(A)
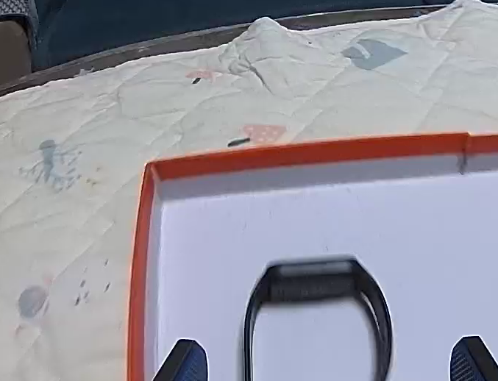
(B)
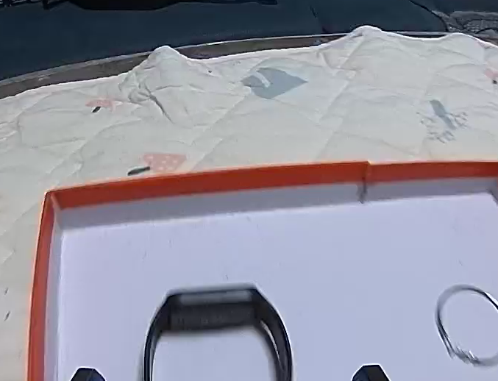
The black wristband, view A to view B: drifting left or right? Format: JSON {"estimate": "left"}
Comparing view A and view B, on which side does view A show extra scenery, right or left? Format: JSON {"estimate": "left"}
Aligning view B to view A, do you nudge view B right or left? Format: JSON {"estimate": "right"}
